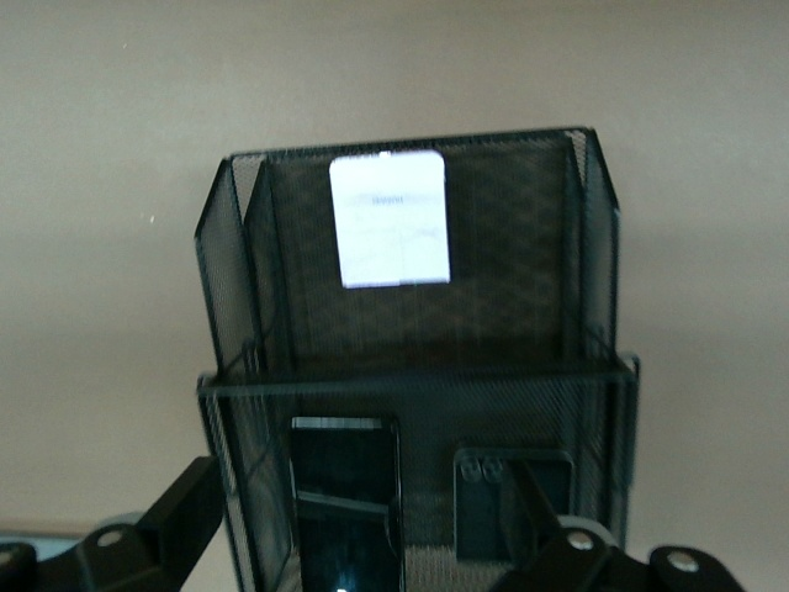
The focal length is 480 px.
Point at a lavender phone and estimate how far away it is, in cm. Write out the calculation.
Position in the image: (390, 221)
Edges: (335, 222), (447, 214)
Apparent span = sqrt((447 - 335)^2 + (222 - 214)^2) = 112 px
Actual span: about 9.0 cm
Distance = focal length * actual span / apparent span = 480 * 9.0 / 112 = 38.6 cm
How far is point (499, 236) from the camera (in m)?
0.387
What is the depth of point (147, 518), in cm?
11.5
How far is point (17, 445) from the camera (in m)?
0.480
